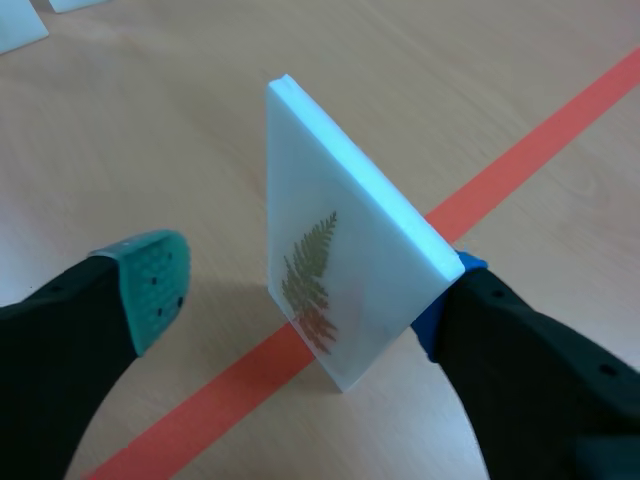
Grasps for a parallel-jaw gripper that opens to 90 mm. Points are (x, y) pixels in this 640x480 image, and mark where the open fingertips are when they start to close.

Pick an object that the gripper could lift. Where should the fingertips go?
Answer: [[225, 178], [474, 290]]

